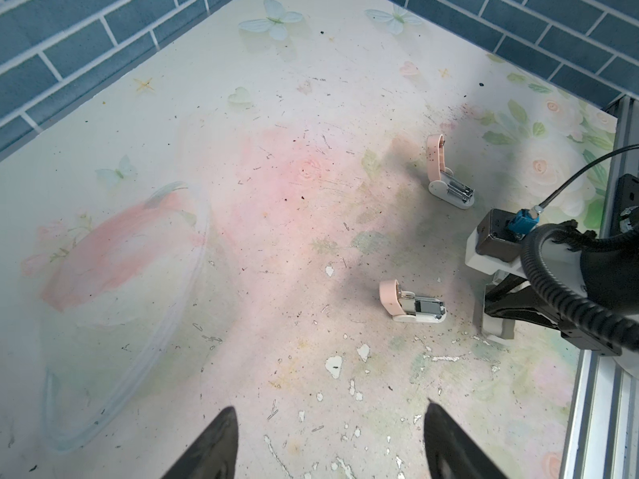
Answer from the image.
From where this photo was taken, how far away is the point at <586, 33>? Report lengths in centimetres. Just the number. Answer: 49.7
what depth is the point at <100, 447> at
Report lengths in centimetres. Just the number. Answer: 23.2
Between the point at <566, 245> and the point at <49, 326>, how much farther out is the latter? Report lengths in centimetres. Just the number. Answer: 9.1
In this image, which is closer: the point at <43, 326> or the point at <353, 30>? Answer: point at <43, 326>
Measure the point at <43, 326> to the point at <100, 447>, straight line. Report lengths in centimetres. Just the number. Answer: 12.5
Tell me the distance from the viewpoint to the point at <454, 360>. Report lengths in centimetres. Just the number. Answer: 28.8
